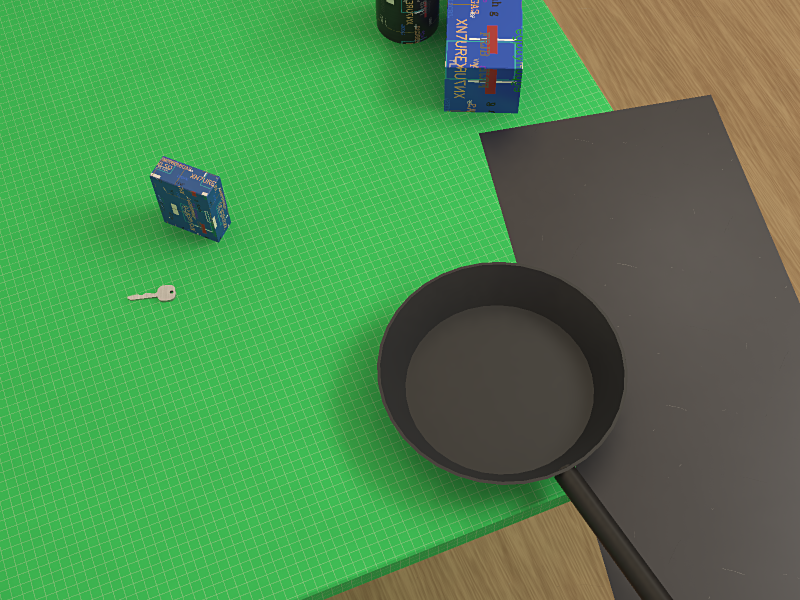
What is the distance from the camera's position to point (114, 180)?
52.25 inches

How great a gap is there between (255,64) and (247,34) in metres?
0.049

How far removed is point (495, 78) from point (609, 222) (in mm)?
202

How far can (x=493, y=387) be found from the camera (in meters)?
1.186

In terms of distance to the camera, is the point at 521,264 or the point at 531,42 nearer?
the point at 521,264

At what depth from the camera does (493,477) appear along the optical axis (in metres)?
1.114

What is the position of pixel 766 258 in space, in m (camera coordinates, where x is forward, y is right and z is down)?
(1.262, 0.386, -0.044)

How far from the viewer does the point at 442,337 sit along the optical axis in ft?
3.987

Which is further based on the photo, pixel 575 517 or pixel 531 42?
pixel 575 517

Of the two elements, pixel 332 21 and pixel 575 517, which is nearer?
pixel 332 21

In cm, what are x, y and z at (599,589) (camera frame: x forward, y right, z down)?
(169.6, 28.2, 40.9)

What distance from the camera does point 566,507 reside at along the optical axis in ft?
5.769

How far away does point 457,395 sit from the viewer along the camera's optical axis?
3.878ft

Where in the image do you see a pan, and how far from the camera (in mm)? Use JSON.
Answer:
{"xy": [511, 386], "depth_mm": 1186}

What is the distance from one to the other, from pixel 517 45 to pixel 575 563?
2.550 ft

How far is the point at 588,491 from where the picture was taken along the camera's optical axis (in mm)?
1081

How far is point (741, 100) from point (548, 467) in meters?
1.230

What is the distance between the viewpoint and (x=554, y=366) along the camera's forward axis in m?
1.197
